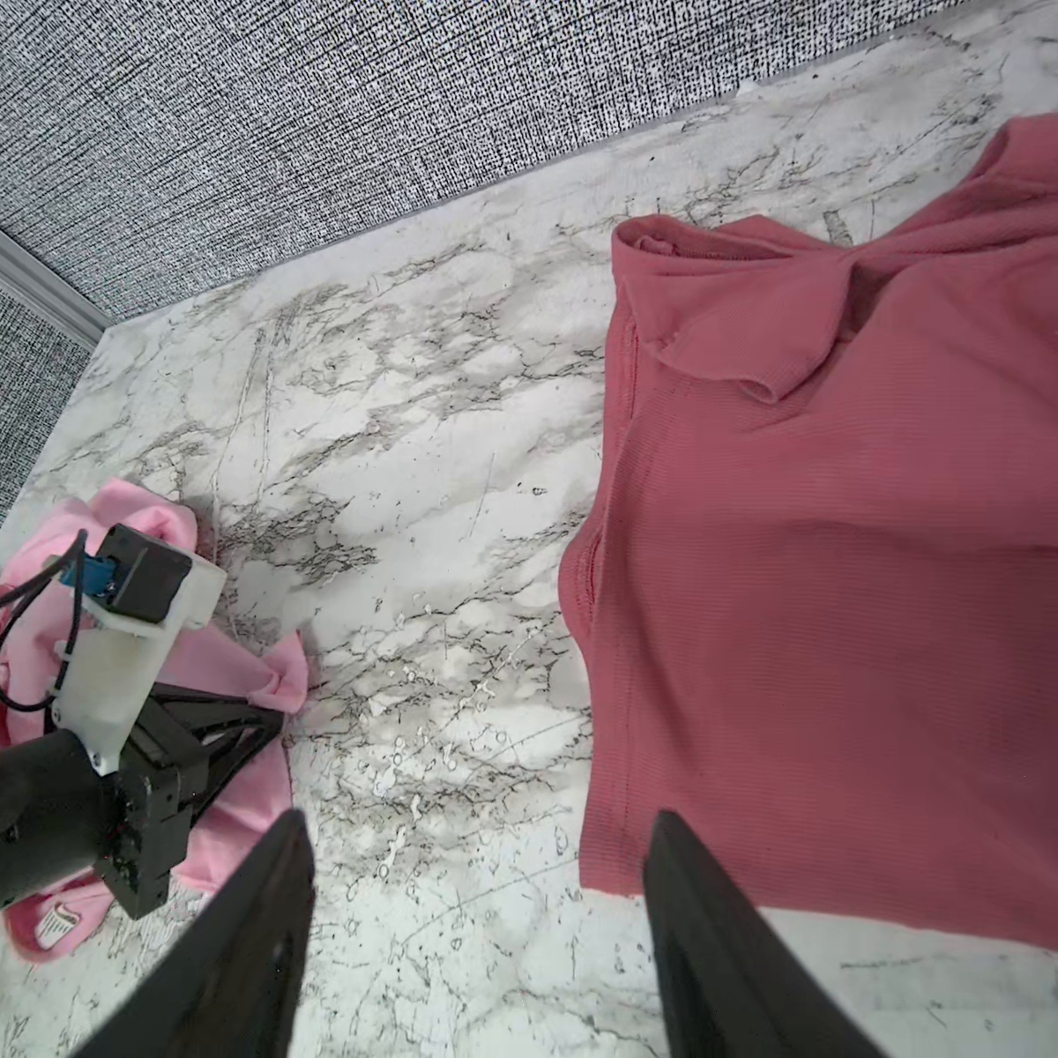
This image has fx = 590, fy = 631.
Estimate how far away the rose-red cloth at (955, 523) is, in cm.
19.5
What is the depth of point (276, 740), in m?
0.344
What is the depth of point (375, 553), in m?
0.378
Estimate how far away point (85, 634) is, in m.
0.249
